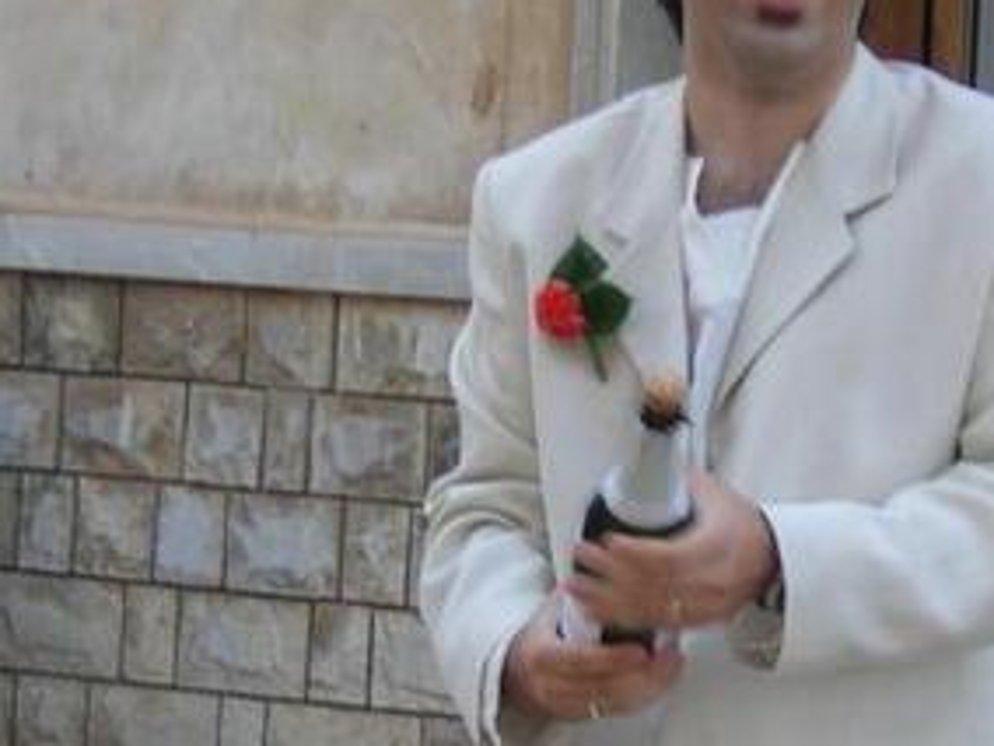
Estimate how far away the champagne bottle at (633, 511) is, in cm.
334.0
